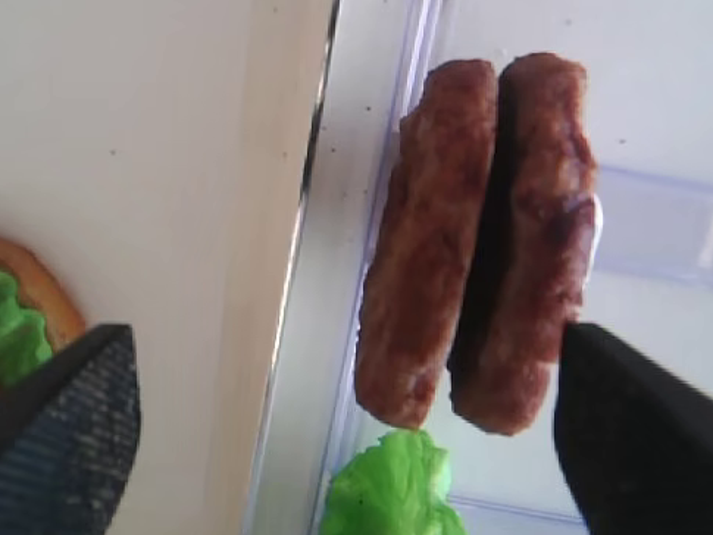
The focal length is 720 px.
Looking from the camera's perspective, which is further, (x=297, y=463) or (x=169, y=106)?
(x=297, y=463)

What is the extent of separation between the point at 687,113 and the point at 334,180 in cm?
10.9

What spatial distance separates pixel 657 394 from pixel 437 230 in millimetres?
56

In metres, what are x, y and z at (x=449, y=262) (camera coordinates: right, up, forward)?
(0.018, 0.001, 0.139)

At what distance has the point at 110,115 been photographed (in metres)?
0.220

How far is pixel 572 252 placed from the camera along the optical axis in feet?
0.434

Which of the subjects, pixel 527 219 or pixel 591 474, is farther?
pixel 527 219

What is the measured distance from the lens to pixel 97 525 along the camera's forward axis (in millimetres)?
108

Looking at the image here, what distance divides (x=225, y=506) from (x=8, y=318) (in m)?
0.103

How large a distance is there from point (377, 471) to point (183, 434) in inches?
2.73

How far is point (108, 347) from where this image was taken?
10.8 centimetres

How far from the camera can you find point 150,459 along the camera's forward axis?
0.853ft

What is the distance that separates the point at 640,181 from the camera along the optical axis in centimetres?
22.3

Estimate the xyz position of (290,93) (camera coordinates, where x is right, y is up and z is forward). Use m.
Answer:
(-0.020, 0.053, 0.216)

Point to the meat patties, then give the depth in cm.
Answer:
(434, 232), 14.0 cm

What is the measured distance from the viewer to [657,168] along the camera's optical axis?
22.2cm

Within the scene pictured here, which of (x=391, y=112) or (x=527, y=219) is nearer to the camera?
(x=527, y=219)

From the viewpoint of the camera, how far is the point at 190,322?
0.794 ft
